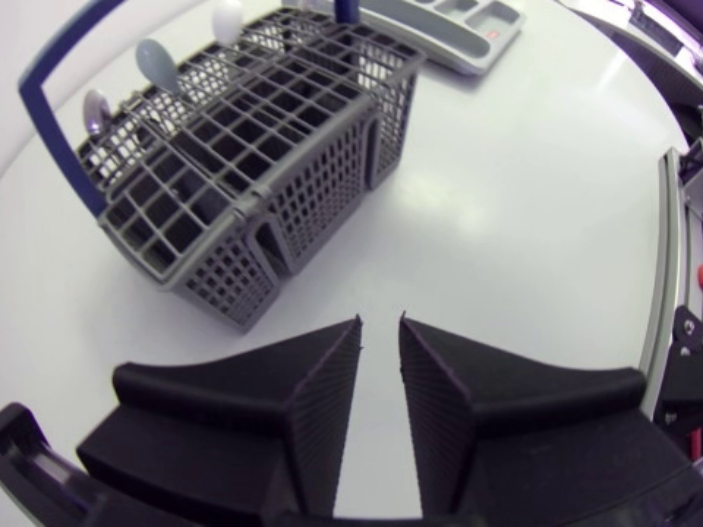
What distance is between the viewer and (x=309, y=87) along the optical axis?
178mm

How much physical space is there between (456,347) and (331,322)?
6.88 inches

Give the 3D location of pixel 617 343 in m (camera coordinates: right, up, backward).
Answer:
(0.241, -0.080, -0.228)

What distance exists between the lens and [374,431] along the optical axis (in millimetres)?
212

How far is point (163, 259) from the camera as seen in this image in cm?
13.9

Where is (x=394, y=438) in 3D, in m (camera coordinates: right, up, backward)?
(0.028, -0.124, -0.209)

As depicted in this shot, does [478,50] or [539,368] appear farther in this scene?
[478,50]

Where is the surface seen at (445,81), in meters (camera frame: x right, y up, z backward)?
(0.114, 0.224, -0.353)

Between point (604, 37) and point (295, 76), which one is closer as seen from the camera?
point (295, 76)

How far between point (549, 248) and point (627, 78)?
1.744 feet

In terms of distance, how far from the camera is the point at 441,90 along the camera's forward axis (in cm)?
34.5

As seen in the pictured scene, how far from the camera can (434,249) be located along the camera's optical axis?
0.870 feet

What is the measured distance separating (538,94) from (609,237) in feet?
0.73

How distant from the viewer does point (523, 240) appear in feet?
0.88

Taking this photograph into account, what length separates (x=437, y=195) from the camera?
0.938ft

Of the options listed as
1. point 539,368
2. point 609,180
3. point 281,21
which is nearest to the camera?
point 539,368

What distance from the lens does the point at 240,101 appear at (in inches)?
6.98

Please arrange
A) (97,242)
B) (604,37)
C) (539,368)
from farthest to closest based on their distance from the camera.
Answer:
(604,37) > (97,242) > (539,368)

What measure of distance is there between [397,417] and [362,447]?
0.107 ft

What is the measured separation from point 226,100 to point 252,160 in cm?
5.8

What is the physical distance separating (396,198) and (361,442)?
7.89 inches

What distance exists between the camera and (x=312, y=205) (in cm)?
20.6
